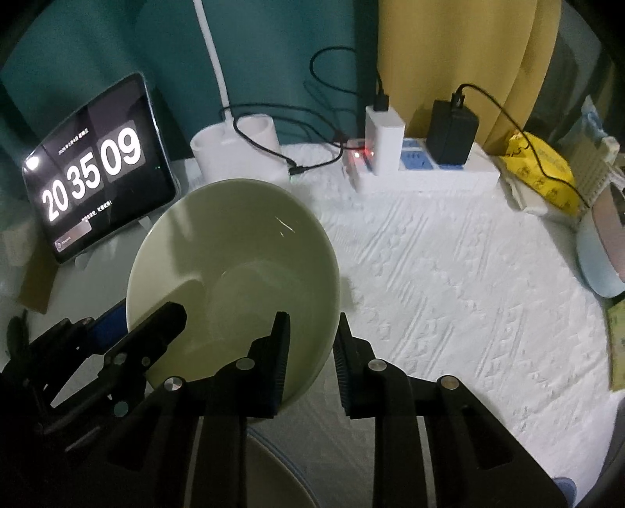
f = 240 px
How far away from the viewer does the spot at pixel (426, 263) sit (centimetres)? Reply in plain English. Answer: Along the camera's viewing axis, the spot at pixel (426, 263) is 19.4 cm out.
What is the direct line distance between the spot at pixel (368, 268) and the spot at pixel (255, 224) (centimetres)? Reply in plain English. Answer: Taking depth into account, the spot at pixel (368, 268) and the spot at pixel (255, 224) are 10.6 cm apart.
Given the spot at pixel (150, 314) and the spot at pixel (418, 247), return the one closer to the camera. Reply in plain English. Answer: In this photo, of the spot at pixel (150, 314) and the spot at pixel (418, 247), the one closer to the camera is the spot at pixel (150, 314).
which is deeper the spot at pixel (451, 139) or the spot at pixel (255, 224)
Reply in plain English. Answer: Of the spot at pixel (451, 139) and the spot at pixel (255, 224), the more distant from the viewpoint is the spot at pixel (451, 139).
